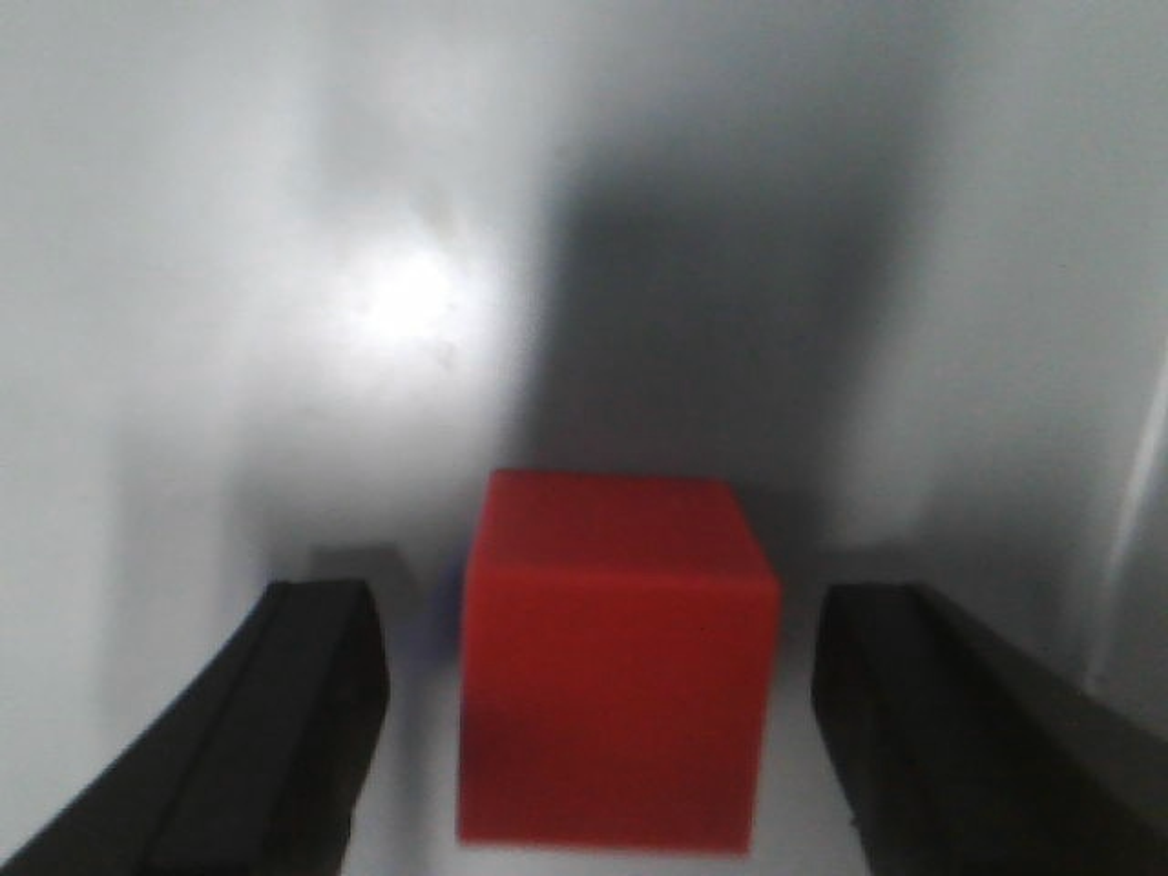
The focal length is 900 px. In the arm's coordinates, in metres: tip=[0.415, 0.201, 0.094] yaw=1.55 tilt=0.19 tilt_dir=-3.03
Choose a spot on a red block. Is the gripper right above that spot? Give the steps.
Red block: at (623, 610)
Going straight down, the gripper lands at: (586, 632)
Offset right in the picture ≈ 0.004 m
Offset up in the picture ≈ 0.011 m
Picture right, in the arm's axes = (cos(yaw), sin(yaw)) = (cos(1.55), sin(1.55)) = (0.021, 1.000)
Picture up, in the arm's axes = (-sin(yaw), cos(yaw)) = (-1.000, 0.021)
Move = offset right × picture right + offset up × picture up = 0.004 × (0.021, 1.000) + 0.011 × (-1.000, 0.021) = (-0.011, 0.004) m
Goal = tip + move = (0.415, 0.201) + (-0.011, 0.004) = (0.404, 0.205) m
Length of the move = √((-0.011)² + 0.004²) = 0.012 m
Lined up (within 0.02 m)? 0.012 < 0.02, so yes
